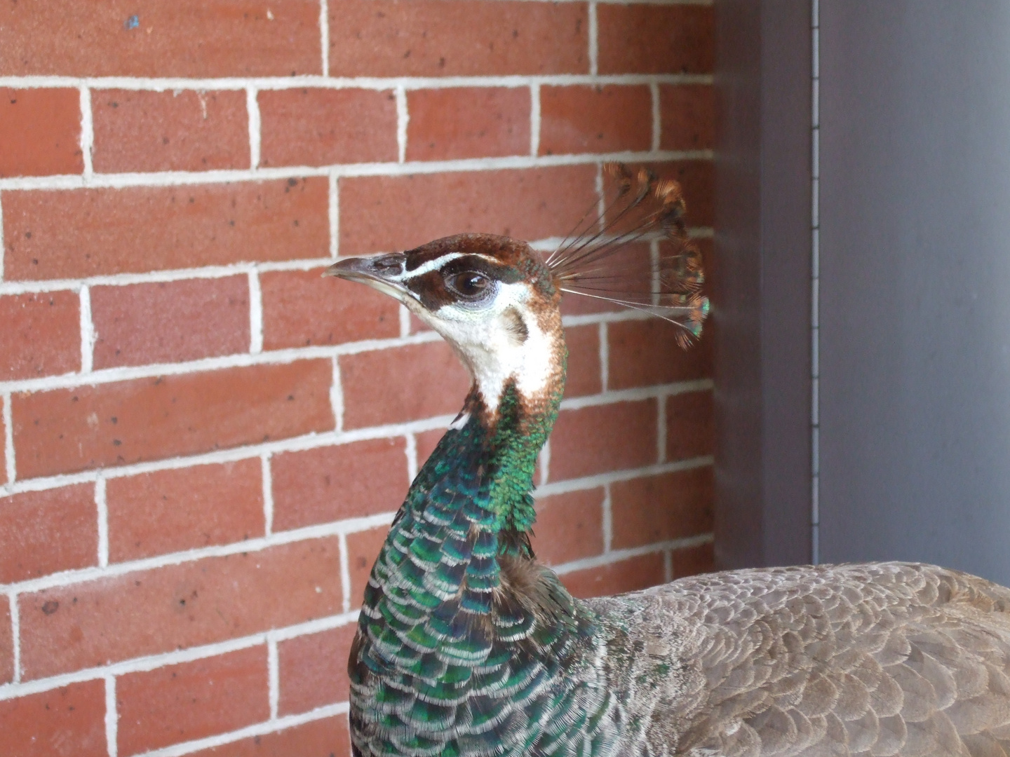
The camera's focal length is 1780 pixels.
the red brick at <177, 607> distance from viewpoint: 110.7 cm
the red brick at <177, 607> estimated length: 20.0 cm
